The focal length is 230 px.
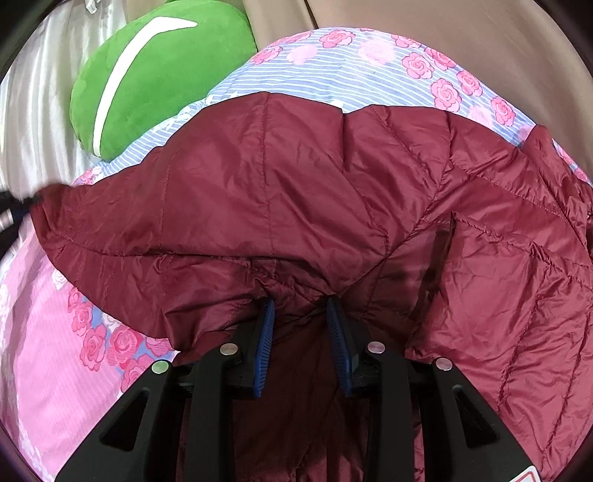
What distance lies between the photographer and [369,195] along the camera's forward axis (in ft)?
0.414

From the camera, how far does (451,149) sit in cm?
12.9

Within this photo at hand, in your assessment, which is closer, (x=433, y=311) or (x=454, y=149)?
(x=433, y=311)

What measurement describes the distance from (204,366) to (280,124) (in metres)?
0.133

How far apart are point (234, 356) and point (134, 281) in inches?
4.42

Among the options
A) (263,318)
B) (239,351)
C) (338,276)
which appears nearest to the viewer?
(239,351)

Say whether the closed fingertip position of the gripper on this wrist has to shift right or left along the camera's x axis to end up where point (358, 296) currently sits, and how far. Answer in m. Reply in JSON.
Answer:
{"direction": "right", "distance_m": 0.032}

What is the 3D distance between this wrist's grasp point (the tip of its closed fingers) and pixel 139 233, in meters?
0.122

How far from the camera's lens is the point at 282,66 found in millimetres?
200

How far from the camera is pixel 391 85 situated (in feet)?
0.569

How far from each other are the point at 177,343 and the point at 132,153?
31.9cm

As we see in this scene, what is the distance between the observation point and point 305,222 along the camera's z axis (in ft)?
0.404

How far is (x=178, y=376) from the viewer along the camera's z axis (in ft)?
0.220

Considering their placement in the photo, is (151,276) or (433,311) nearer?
(433,311)

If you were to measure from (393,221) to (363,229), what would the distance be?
0.065 ft

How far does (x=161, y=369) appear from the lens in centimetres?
6.3

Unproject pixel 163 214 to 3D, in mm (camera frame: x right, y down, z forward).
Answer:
(-84, -24, 127)

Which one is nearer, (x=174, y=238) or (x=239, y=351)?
(x=239, y=351)

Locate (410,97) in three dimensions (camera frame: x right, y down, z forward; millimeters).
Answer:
(114, -155, 172)

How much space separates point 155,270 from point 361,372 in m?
0.132

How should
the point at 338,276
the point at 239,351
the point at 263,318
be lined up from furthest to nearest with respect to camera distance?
the point at 338,276
the point at 263,318
the point at 239,351

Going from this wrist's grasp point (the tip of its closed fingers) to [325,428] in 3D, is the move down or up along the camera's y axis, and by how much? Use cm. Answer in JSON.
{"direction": "down", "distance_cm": 4.7}

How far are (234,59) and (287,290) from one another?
1.092 ft

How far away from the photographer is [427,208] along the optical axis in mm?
121

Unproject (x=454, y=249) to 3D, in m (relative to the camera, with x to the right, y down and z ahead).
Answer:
(0.077, -0.001, 0.095)

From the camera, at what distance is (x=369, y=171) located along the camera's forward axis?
12.7 cm

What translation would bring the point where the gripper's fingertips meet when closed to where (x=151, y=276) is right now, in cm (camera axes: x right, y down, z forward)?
(-9.7, -2.0, 0.1)
